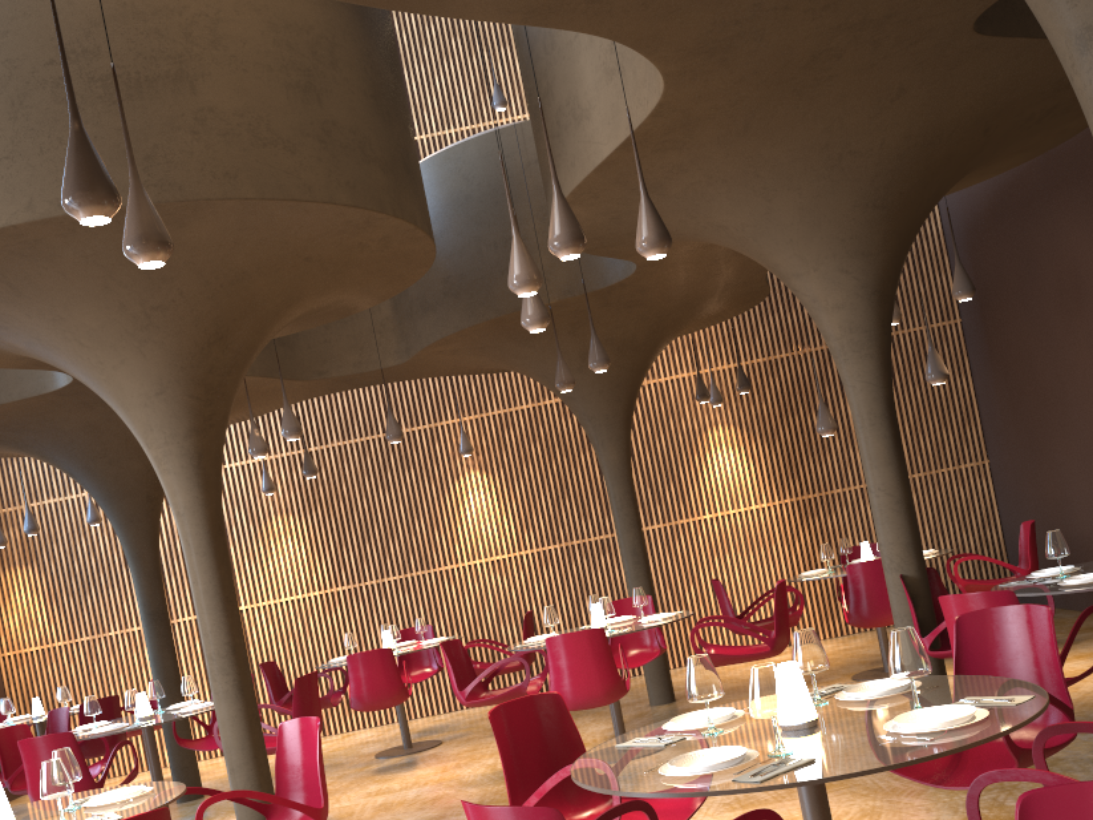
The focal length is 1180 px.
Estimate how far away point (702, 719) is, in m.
4.647
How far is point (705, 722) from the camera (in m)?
4.655
